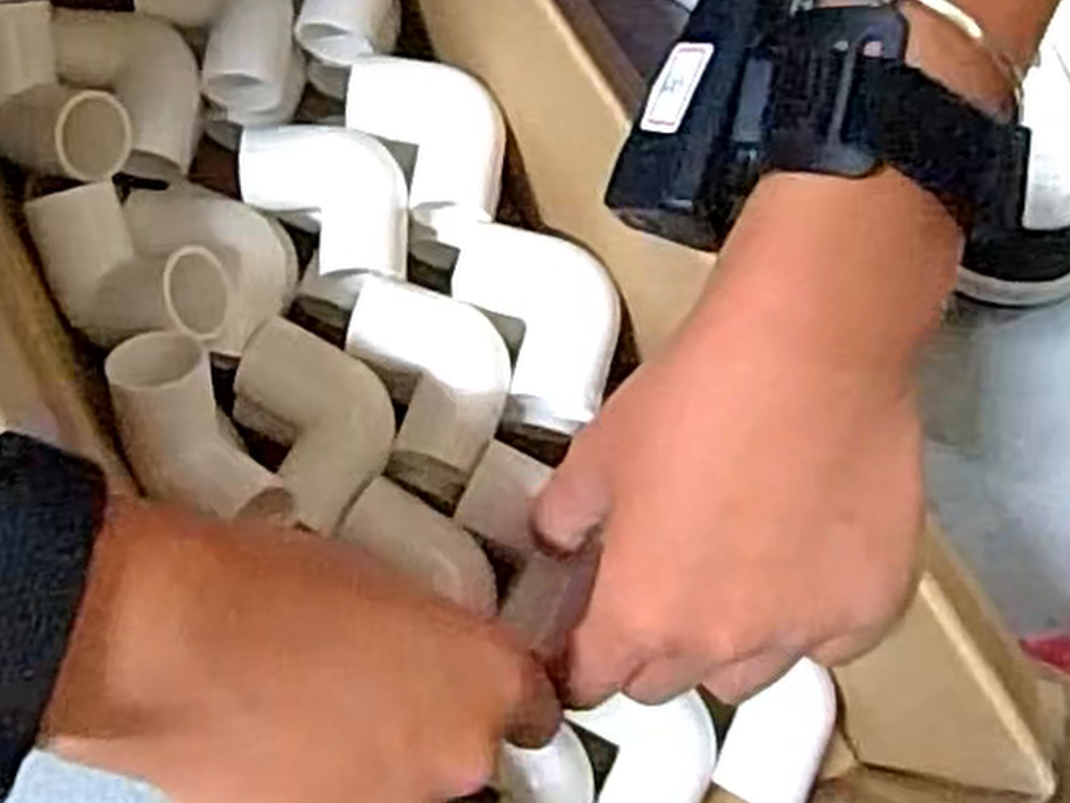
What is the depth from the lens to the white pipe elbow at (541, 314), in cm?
41.2
